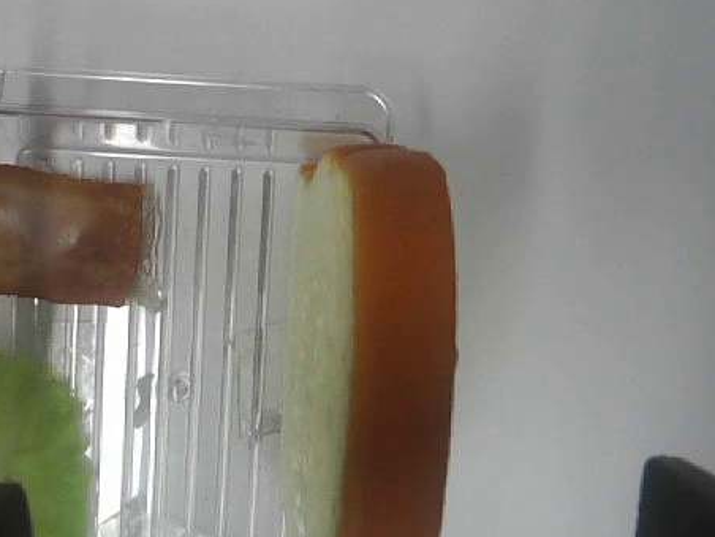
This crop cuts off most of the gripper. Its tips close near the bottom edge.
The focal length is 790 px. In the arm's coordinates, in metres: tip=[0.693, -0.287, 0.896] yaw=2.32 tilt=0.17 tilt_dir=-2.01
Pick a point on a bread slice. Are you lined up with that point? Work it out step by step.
Bread slice: at (370, 371)
Where the gripper would land: (329, 469)
Error right in the image ≈ 0.007 m
Error up in the image ≈ 0.018 m
Image right, in the arm's axes = (cos(yaw), sin(yaw)) = (cos(2.32), sin(2.32)) = (-0.681, 0.732)
Image up, in the arm's axes = (-sin(yaw), cos(yaw)) = (-0.732, -0.681)
Move = error right · image right + error up · image up = 0.007 · (-0.681, 0.732) + 0.018 · (-0.732, -0.681) = (-0.018, -0.007) m
New position = tip + move = (0.693, -0.287) + (-0.018, -0.007) = (0.675, -0.294) m
Length of the move = √((-0.018)² + (-0.007)²) = 0.019 m
Lined up (within 0.02 m)? 0.019 < 0.02, so yes
